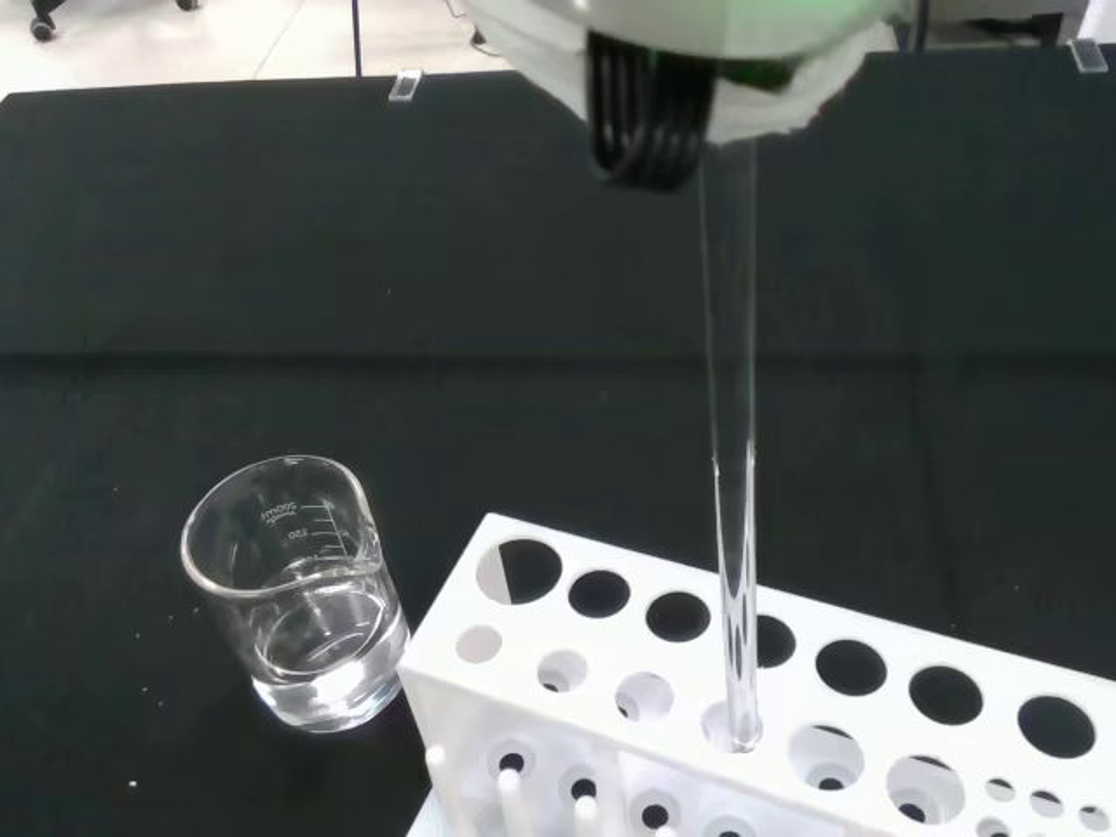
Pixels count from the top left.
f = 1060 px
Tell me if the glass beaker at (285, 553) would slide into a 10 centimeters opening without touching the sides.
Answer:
Yes.
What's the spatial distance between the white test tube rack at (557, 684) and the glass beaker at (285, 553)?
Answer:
14.8 centimeters.
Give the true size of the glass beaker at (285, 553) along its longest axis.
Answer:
11.6 centimeters.
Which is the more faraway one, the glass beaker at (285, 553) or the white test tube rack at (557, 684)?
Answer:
The glass beaker.
